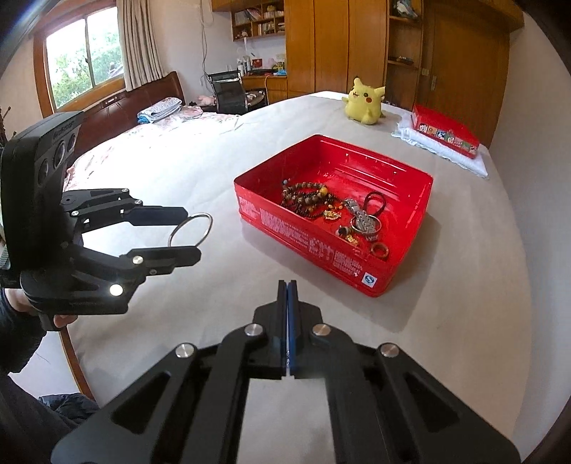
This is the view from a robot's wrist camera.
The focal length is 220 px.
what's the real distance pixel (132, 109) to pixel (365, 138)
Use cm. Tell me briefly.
Estimated: 253.9 cm.

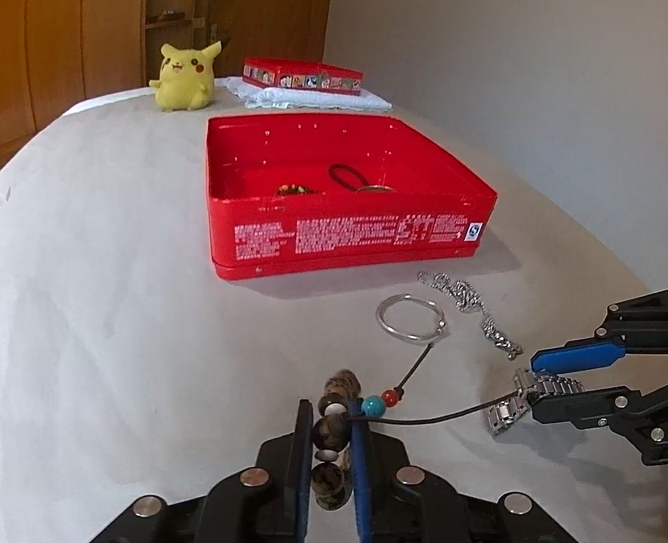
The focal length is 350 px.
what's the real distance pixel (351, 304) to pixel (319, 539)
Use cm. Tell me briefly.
Estimated: 16.0 cm.

